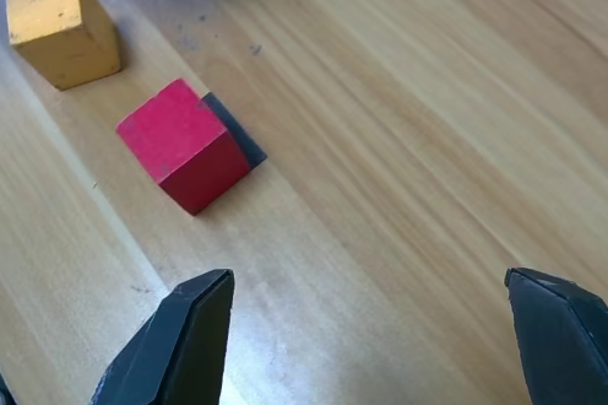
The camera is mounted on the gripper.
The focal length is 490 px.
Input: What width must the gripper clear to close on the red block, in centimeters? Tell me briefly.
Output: 5.4 centimetres, roughly.
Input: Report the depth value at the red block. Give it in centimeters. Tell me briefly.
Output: 21.7 centimetres.
